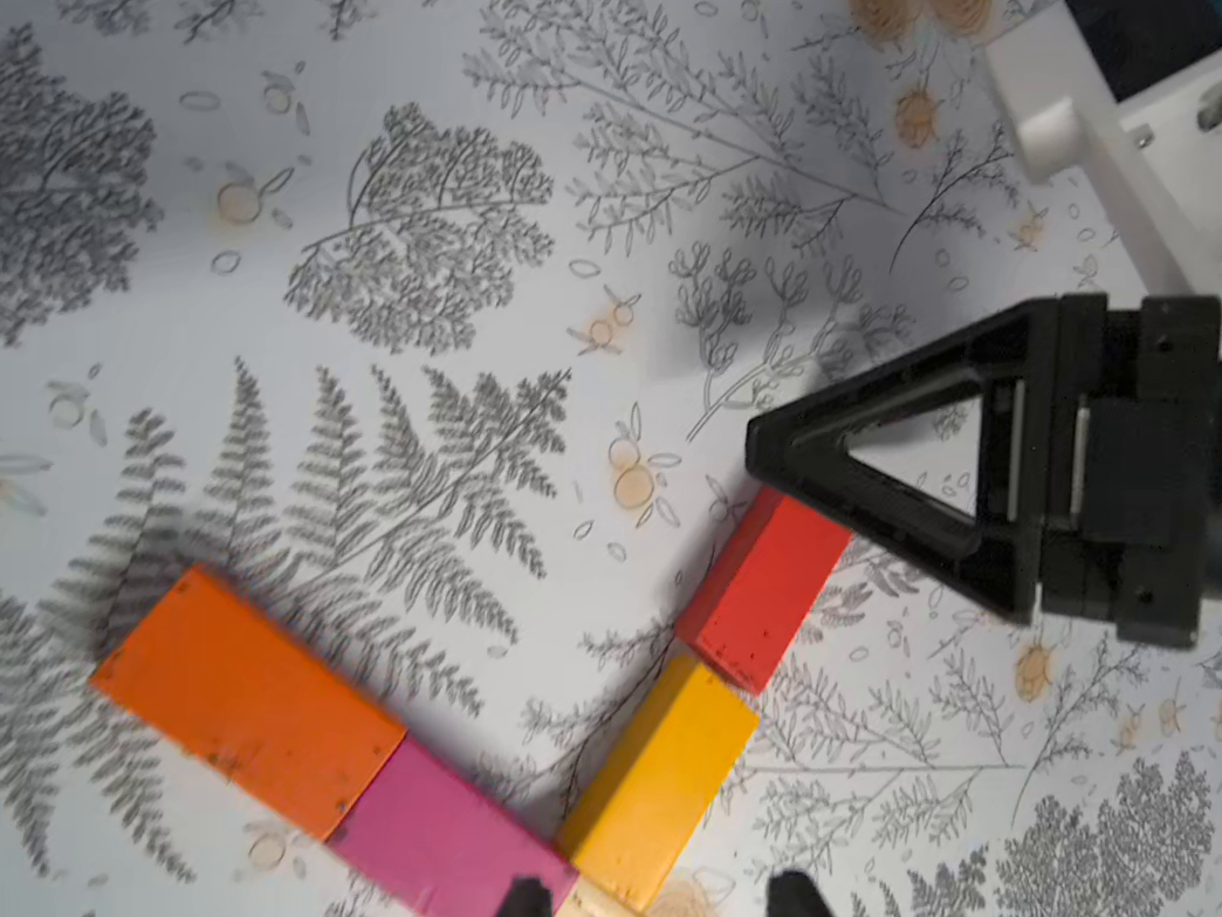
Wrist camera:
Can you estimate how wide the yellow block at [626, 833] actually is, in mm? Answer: 32
